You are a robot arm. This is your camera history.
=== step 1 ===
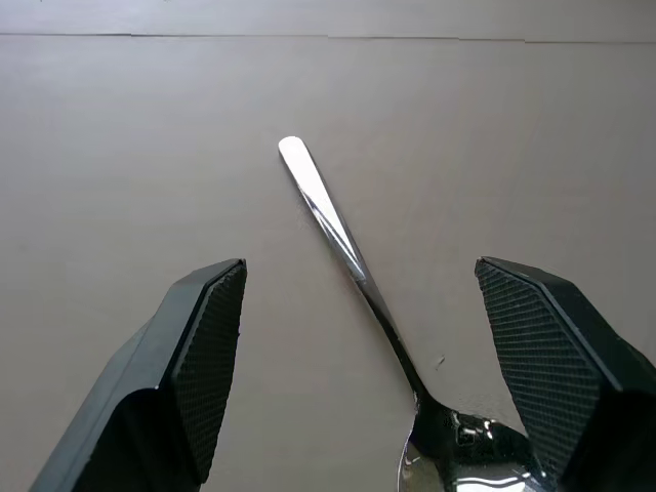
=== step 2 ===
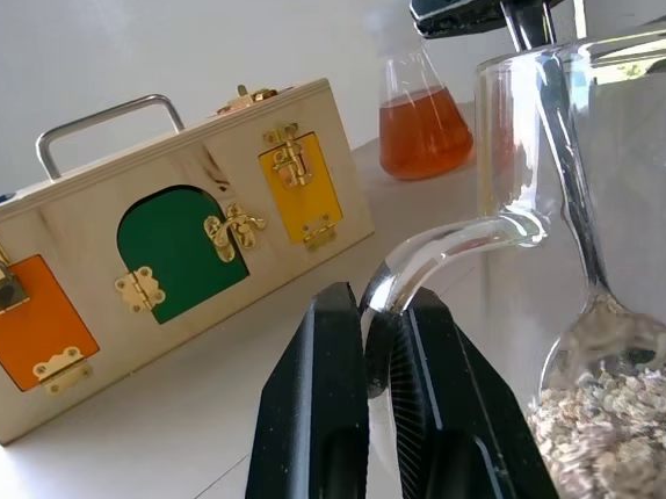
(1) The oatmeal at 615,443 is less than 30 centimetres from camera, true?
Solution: yes
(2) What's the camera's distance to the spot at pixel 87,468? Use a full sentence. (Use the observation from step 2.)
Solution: The spot at pixel 87,468 has a depth from the camera of 22.3 centimetres.
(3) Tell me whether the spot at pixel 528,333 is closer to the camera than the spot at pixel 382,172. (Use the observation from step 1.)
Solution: yes
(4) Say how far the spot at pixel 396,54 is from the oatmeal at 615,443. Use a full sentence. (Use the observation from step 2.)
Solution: The 3D distance between the spot at pixel 396,54 and the oatmeal at 615,443 comes to 36.7 centimetres.
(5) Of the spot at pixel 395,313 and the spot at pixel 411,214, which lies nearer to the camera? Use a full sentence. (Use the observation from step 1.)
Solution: The nearer to the camera, of the spot at pixel 395,313 and the spot at pixel 411,214, is the spot at pixel 395,313.
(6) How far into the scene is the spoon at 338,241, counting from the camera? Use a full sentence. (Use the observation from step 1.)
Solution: The range from the camera to the spoon at 338,241 is 15.9 centimetres.
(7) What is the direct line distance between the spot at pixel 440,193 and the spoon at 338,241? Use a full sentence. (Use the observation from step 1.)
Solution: The spot at pixel 440,193 and the spoon at 338,241 are 4.9 centimetres apart.
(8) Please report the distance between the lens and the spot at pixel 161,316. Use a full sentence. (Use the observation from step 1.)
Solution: The estimated depth of the spot at pixel 161,316 from the camera is 7.1 centimetres.
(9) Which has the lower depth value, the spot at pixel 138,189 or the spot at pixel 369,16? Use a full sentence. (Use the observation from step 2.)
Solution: The spot at pixel 138,189 and the spot at pixel 369,16 differ in depth, and the closer of them is the spot at pixel 138,189.
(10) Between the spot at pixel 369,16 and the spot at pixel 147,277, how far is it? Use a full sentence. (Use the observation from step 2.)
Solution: The estimated distance from the spot at pixel 369,16 to the spot at pixel 147,277 is 28.5 centimetres.
